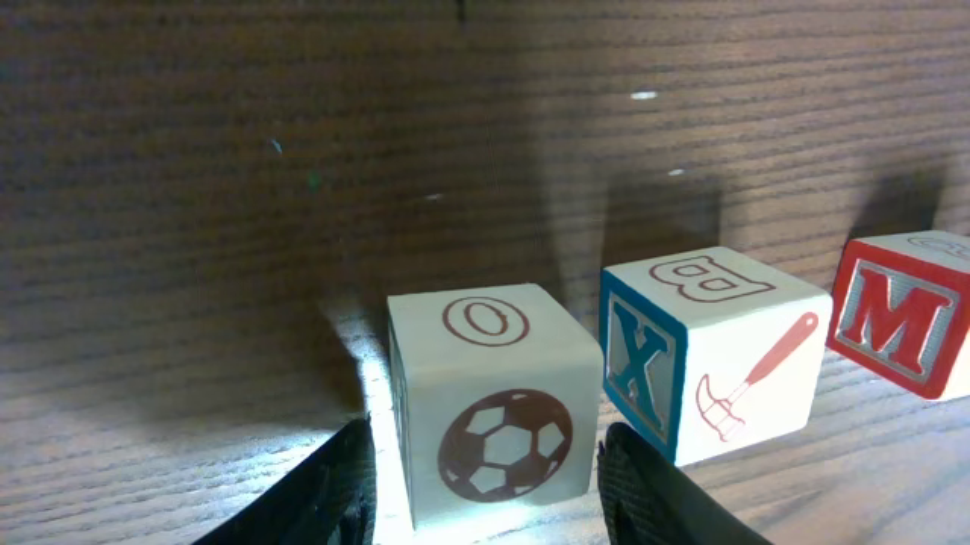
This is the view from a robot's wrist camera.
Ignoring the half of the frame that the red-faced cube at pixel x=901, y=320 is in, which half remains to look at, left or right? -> left
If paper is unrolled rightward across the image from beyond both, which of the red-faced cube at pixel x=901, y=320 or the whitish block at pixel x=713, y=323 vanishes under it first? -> the whitish block
